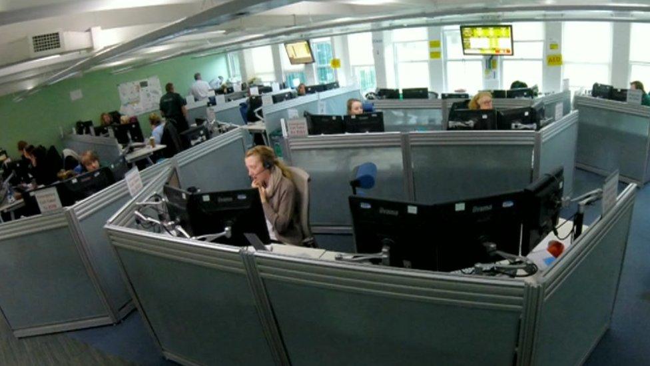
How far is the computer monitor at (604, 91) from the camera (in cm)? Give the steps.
Edge pixels: (591, 89), (612, 93)
Physical size ≈ 28.8 cm
Apparent size = √((612 − 591)² + (93 − 89)²) = 21 px
Focal length ≈ 470 px
Depth = focal length × physical size ÷ apparent size = 470 × 28.8 ÷ 21 = 644.6 cm
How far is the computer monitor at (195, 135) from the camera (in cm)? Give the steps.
Edge pixels: (181, 143), (209, 130)
Physical size ≈ 37.9 cm
Apparent size = √((209 − 181)² + (143 − 130)²) = 31 px
Depth = focal length × physical size ÷ apparent size = 470 × 37.9 ÷ 31 = 574.6 cm
